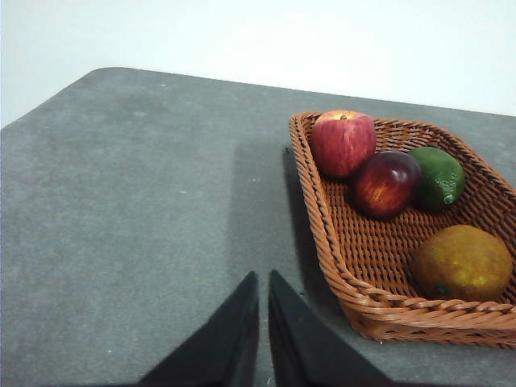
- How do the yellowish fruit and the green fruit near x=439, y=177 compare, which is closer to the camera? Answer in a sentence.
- In the comparison between the yellowish fruit and the green fruit near x=439, y=177, the closer to the camera is the yellowish fruit.
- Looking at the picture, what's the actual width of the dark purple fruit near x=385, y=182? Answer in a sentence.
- From the image, the width of the dark purple fruit near x=385, y=182 is estimated at 7.0 centimetres.
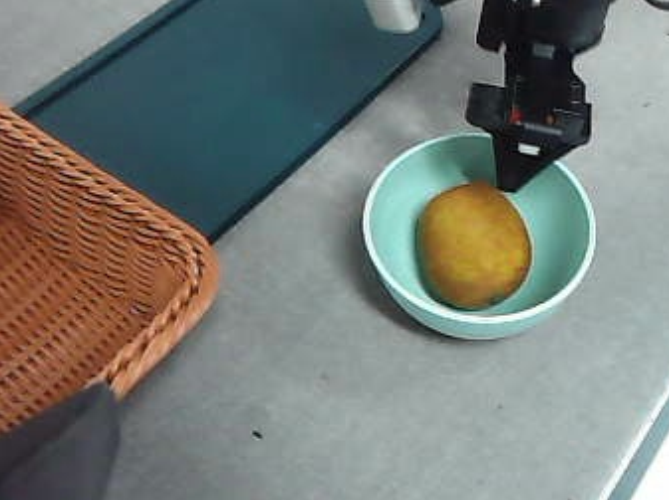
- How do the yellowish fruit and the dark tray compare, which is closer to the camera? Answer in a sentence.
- In the comparison between the yellowish fruit and the dark tray, the closer to the camera is the yellowish fruit.
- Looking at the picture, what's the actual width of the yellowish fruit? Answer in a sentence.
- From the image, the width of the yellowish fruit is estimated at 5.9 centimetres.
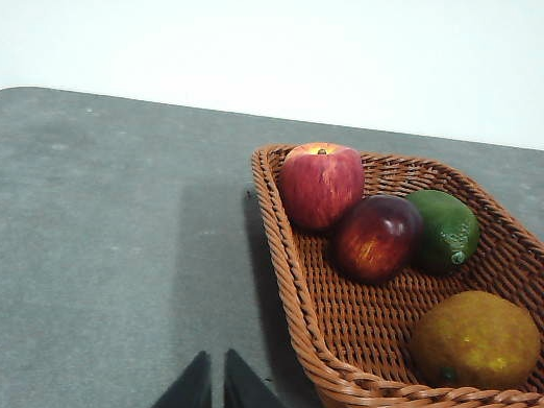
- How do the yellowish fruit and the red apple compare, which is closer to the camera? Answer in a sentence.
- In the comparison between the yellowish fruit and the red apple, the closer to the camera is the yellowish fruit.
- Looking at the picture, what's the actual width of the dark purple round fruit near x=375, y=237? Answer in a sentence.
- From the image, the width of the dark purple round fruit near x=375, y=237 is estimated at 6.9 centimetres.
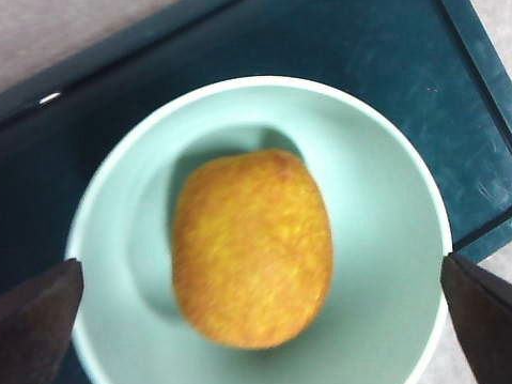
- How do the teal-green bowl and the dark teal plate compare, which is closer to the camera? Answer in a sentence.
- In the comparison between the teal-green bowl and the dark teal plate, the closer to the camera is the teal-green bowl.
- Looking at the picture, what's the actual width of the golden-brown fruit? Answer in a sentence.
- From the image, the width of the golden-brown fruit is estimated at 5.8 centimetres.
